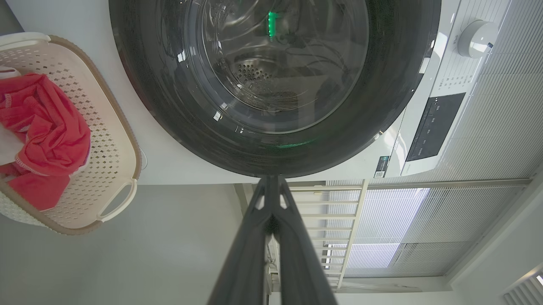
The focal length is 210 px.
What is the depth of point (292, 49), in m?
0.387
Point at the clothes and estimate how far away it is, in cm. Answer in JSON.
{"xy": [47, 135], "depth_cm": 30.0}
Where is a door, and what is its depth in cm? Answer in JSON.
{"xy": [381, 106], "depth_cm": 37.1}
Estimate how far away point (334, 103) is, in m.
0.405
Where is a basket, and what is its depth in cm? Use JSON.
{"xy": [123, 140], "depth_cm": 46.1}
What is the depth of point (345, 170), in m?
0.522
